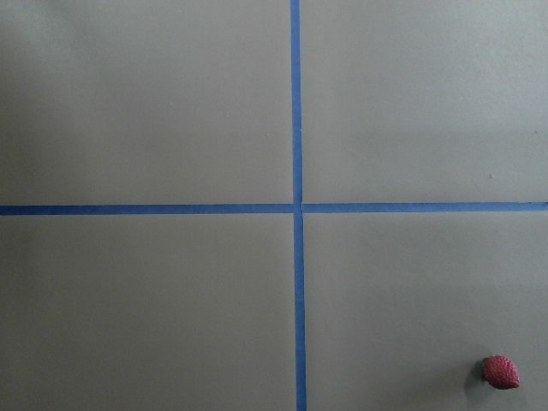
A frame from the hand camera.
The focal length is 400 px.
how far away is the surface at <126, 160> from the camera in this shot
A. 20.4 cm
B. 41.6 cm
B
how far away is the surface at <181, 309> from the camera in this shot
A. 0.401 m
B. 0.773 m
A
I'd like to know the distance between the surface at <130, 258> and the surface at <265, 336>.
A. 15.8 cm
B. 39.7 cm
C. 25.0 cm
A
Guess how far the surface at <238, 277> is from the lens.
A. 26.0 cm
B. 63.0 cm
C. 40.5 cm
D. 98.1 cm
C
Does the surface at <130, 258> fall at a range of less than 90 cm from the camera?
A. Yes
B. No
A
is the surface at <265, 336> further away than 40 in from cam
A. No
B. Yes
A
